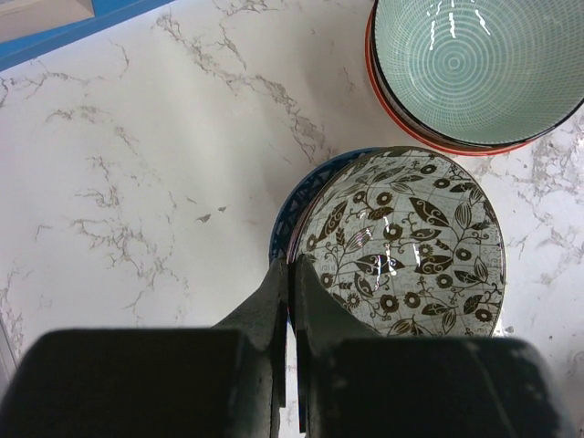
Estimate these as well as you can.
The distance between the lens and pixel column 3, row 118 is 0.26 m.
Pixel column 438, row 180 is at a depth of 0.17 m.
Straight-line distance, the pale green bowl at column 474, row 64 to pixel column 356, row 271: 0.14 m.
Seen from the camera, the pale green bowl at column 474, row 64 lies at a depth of 0.21 m.
